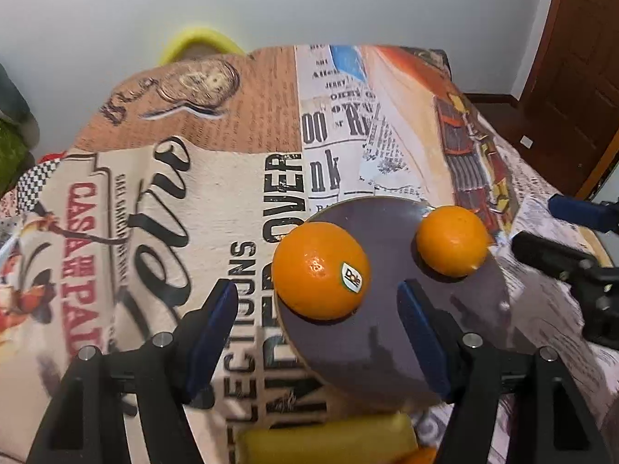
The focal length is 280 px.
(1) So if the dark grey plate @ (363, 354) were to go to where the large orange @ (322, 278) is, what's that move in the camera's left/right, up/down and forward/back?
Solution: Left 2.9 cm, up 6.1 cm, back 1.4 cm
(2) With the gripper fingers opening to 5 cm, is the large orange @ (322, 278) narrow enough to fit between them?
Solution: Nope
